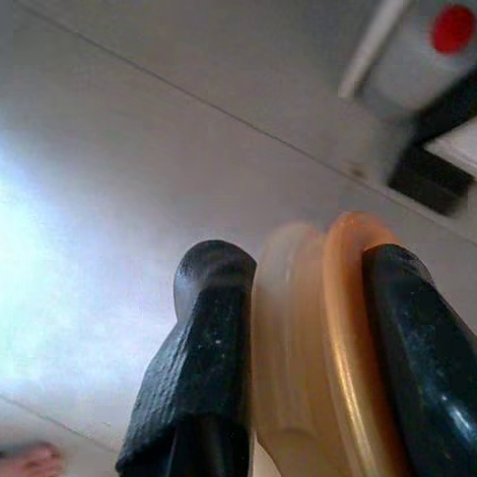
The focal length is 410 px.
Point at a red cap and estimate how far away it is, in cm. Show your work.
Pixel: (435, 46)
Endpoints: (434, 21), (471, 39)
Apparent size = √((471 − 434)² + (39 − 21)²) = 41 px
True size ≈ 4.3 cm
Depth = focal length × true size ÷ apparent size = 410 × 4.3 ÷ 41 = 43.0 cm
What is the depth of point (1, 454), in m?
0.666
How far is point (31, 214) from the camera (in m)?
0.671
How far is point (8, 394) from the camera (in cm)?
66.7
